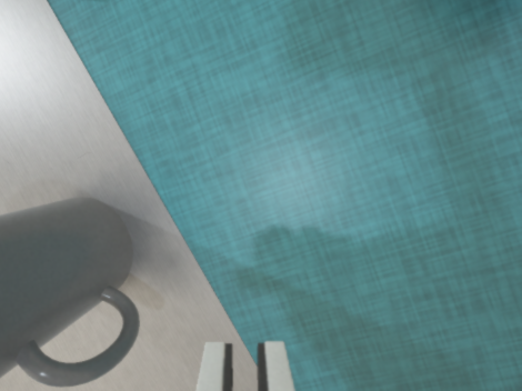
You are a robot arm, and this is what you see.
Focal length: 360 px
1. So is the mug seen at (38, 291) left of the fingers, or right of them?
Hmm, left.
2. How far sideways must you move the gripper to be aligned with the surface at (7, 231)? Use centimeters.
Around 11.5 centimeters to the left.
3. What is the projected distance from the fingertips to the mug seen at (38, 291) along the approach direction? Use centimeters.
Estimated 5.1 centimeters.
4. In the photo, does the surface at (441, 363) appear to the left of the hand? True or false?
False.
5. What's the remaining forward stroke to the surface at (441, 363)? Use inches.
Roughly 3.3 inches ahead of the tips.
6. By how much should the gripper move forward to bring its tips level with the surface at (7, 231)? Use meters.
About 0.066 meters along the axis.
